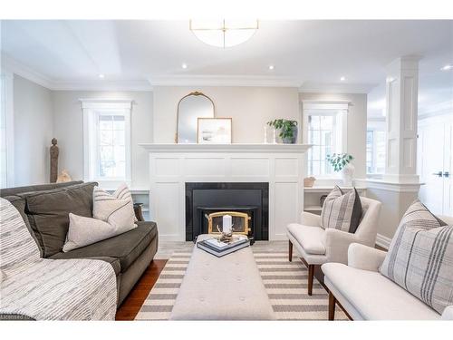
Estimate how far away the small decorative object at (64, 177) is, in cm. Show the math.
Edge pixels: (56, 179), (71, 179)
Physical size ≈ 26.1 cm
Size in the image = 71 - 56 = 15 px
Focal length ≈ 220 px
Depth = focal length × physical size / size in the image = 220 × 26.1 / 15 = 382.8 cm
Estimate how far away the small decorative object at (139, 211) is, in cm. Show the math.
Edge pixels: (137, 203), (139, 221)
Physical size ≈ 23.6 cm
Size in the image = √((139 - 137)² + (221 - 203)²) = 18 px
Depth = focal length × physical size / size in the image = 220 × 23.6 / 18 = 288.4 cm
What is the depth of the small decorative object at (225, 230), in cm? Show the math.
Edge pixels: (229, 214), (224, 242)
Physical size ≈ 25.0 cm
Size in the image = √((229 - 224)² + (242 - 214)²) = 28 px
Depth = focal length × physical size / size in the image = 220 × 25.0 / 28 = 196.4 cm
